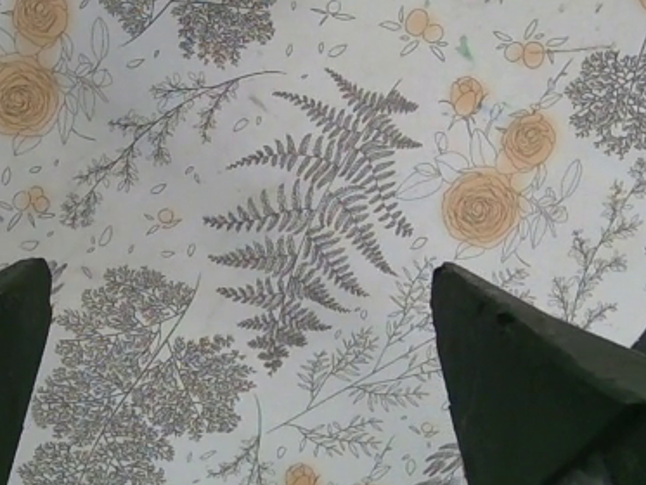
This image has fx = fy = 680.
<question>how far away is pixel (610,295) from the camera in this shot
A) 17.8 cm B) 37.5 cm</question>
<answer>B</answer>
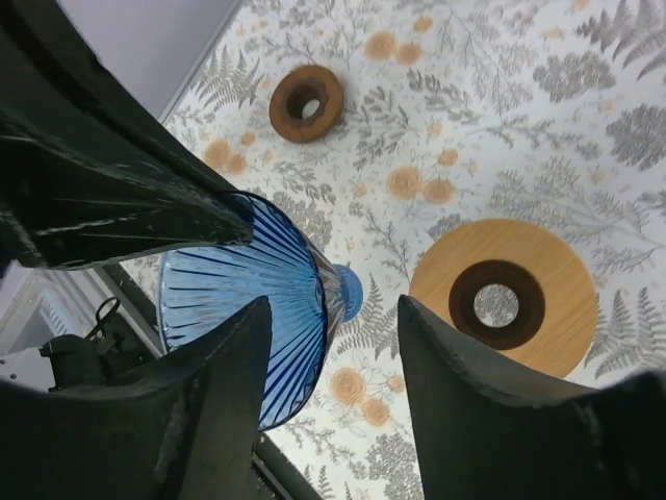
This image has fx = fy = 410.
<question>how far away is pixel (418,226) from the camera in this shot
A) 29.2 cm B) 45.0 cm</question>
<answer>B</answer>
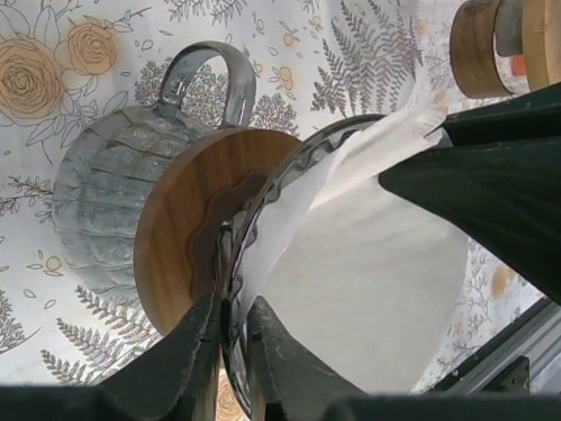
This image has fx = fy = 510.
<question>how far away is pixel (80,60) from the camera in this shot
A) 232.8 cm B) 54.2 cm C) 112.3 cm D) 26.2 cm</question>
<answer>D</answer>
